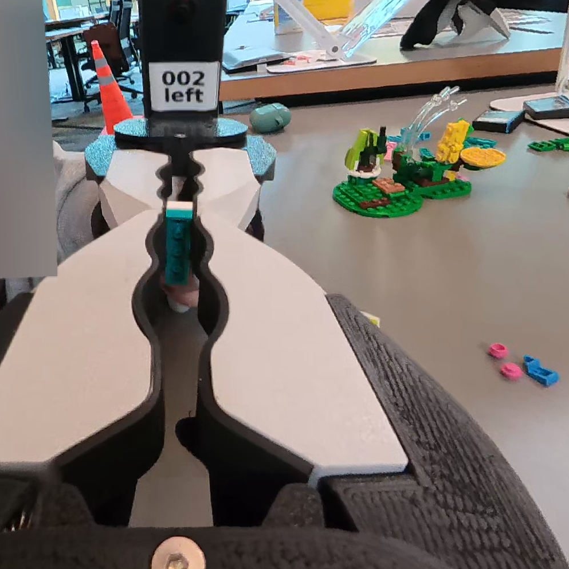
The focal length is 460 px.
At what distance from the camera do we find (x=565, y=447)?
0.217 meters

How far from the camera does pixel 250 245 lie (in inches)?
4.36

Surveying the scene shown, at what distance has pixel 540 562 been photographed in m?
0.064

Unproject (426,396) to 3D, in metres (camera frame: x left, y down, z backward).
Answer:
(-0.021, 0.017, -0.082)

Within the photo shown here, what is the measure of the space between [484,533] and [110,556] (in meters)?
0.045

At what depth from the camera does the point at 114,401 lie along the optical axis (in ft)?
0.230

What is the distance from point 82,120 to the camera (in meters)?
3.837

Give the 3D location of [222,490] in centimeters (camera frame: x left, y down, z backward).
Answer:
(2.7, 8.0, -18.8)

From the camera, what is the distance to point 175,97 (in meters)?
0.252

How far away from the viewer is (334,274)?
321mm

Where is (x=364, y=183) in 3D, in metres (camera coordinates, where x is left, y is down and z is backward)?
(-0.065, -0.093, -0.428)

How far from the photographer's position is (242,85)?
2.299ft

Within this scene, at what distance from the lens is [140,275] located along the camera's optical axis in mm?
95
